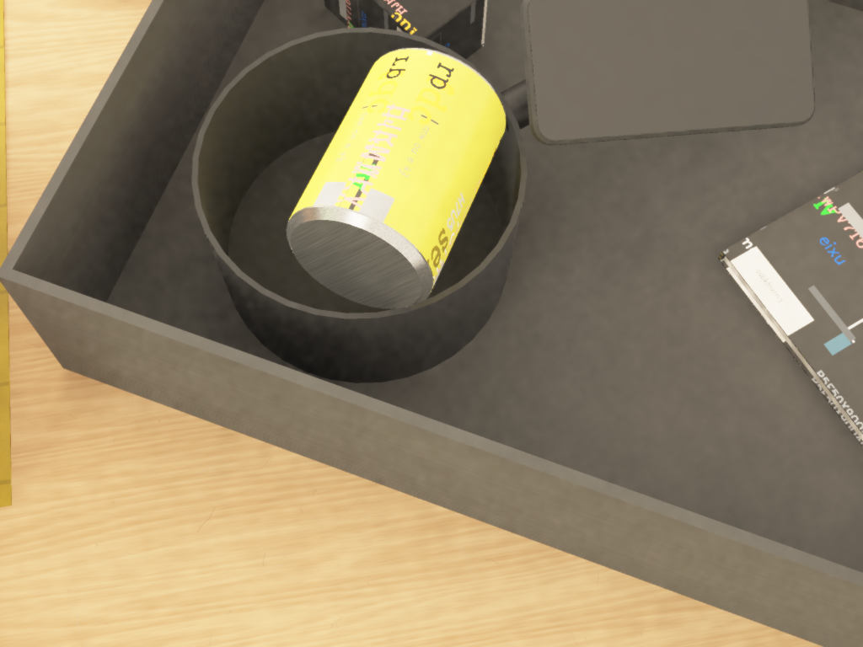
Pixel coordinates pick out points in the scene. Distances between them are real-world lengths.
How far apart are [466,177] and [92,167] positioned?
0.193 m

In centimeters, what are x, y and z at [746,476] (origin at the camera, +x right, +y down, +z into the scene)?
(16.9, 8.2, 66.8)

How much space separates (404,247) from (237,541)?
20.0 centimetres

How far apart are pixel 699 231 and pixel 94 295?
1.134 ft

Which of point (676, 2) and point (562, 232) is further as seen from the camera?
point (562, 232)

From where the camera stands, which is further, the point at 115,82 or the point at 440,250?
the point at 115,82

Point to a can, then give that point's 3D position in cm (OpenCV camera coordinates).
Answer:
(398, 179), at (-1.5, -6.5, 56.1)

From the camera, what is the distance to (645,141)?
0.750 metres

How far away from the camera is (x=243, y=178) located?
0.717 metres

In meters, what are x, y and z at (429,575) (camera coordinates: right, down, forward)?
(-0.001, 0.131, 0.649)

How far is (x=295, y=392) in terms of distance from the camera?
0.575 metres

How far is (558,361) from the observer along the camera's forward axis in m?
0.693

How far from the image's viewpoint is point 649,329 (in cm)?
70.1

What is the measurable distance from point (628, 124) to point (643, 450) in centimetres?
17.5

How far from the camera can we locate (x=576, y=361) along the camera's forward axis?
0.693 meters

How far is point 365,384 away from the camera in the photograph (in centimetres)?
68.7

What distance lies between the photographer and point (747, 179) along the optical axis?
740 mm
